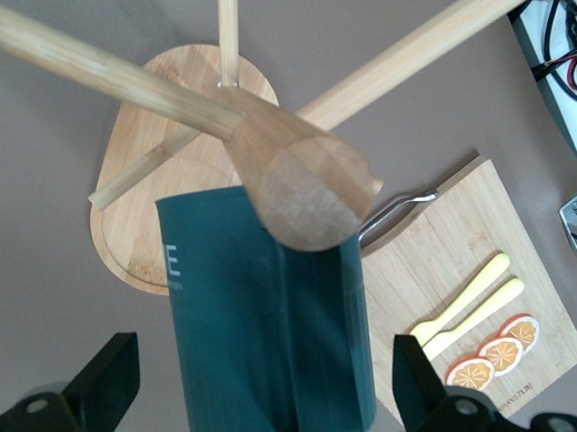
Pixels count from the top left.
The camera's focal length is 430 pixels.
The z-distance from the camera to the cup at (264, 371) is 127 mm.
